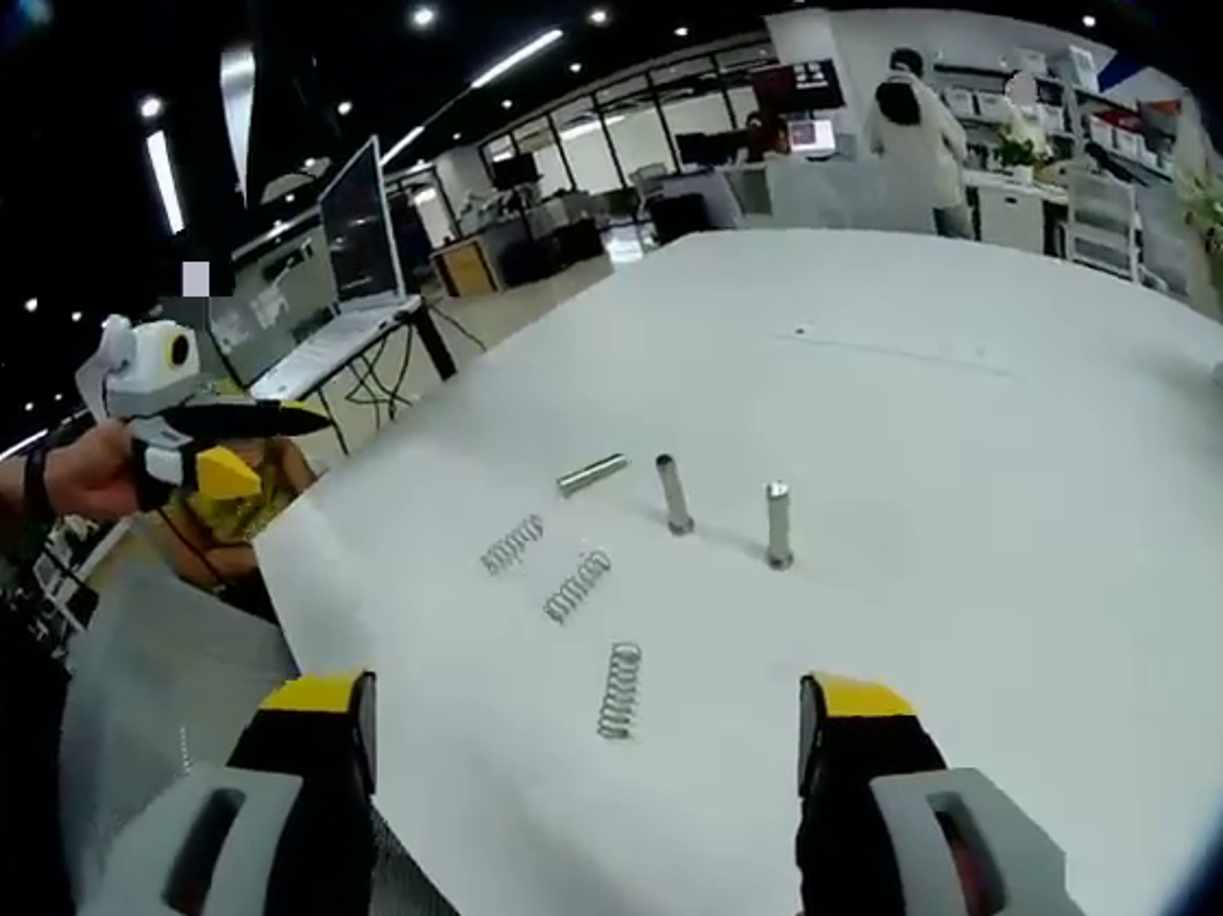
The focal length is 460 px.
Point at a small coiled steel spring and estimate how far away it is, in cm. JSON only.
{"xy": [576, 585], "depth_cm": 29.8}
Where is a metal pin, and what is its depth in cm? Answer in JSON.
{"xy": [679, 520], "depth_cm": 30.0}
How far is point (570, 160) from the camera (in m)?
4.899
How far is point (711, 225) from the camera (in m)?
3.956
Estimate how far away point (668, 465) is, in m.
0.272
